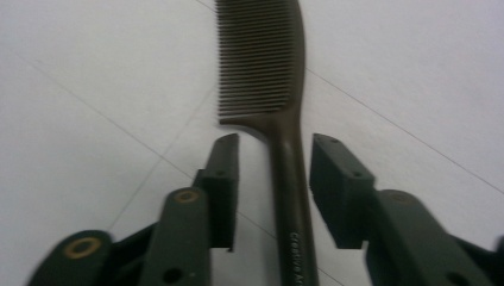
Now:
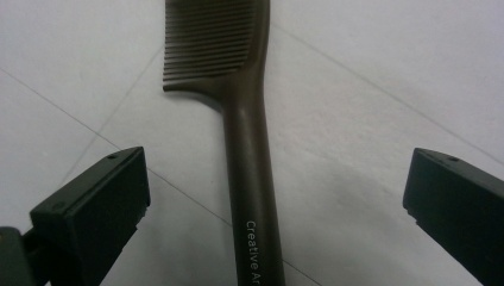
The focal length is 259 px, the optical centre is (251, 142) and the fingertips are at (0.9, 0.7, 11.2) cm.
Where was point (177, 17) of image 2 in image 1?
[230, 62]
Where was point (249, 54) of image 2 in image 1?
[289, 96]
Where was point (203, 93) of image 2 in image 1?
[252, 127]
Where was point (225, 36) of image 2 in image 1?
[269, 80]
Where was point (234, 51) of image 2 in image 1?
[277, 93]
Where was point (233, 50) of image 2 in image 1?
[276, 92]
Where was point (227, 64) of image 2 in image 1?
[272, 104]
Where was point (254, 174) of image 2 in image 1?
[296, 196]
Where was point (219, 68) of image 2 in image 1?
[265, 106]
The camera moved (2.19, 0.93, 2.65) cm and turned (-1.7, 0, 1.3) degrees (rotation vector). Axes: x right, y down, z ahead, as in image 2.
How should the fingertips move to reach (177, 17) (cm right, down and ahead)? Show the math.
Same point in image 1: (230, 62)
Lens distortion: small
Without the rotation = (230, 62) rotated by (1.7, 0, -1.3) degrees = (228, 54)
Parallax in x = 228 − 177 = 51 px
Pixels from centre = 228 − 251 = -23 px
Depth = (focal length × move right − pixels from centre × move ahead) ÷ parallax = (259 × 2.19 − (-23) × 2.65) ÷ 51 = (567.21 − (-60.95)) ÷ 51 = 628.16 ÷ 51 = 12.3 cm
Right of the camera = (x − centre x) × depth ÷ focal length = (177 − 251) × 12.3 ÷ 259 = -3.5 cm
Down from the camera = (y − centre y) × depth ÷ focal length = (17 − 142) × 12.3 ÷ 259 = -5.9 cm
From the fingertips = (right, down, depth) − fingertips = (-3.5, -5.9, 12.3) − (0.9, 0.7, 11.2) = (-4.4, -6.6, 1.1) cm
Between the fingers? no
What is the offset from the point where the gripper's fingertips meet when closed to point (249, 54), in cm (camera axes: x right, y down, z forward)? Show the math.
Same point in image 1: (289, 96)
Lens distortion: small
Without the rotation = (289, 96) rotated by (1.7, 0, -1.3) degrees = (288, 87)
Parallax in x = 288 − 249 = 39 px
Pixels from centre = 288 − 251 = 37 px
Depth = (focal length × move right − pixels from centre × move ahead) ÷ parallax = (259 × 2.19 − 37 × 2.65) ÷ 39 = (567.21 − 98.05) ÷ 39 = 469.16 ÷ 39 = 12.0 cm
Right of the camera = (x − centre x) × depth ÷ focal length = (249 − 251) × 12.0 ÷ 259 = -0.1 cm
Down from the camera = (y − centre y) × depth ÷ focal length = (54 − 142) × 12.0 ÷ 259 = -4.1 cm
From the fingertips = (right, down, depth) − fingertips = (-0.1, -4.1, 12.0) − (0.9, 0.7, 11.2) = (-1.0, -4.8, 0.8) cm
Between the fingers? no
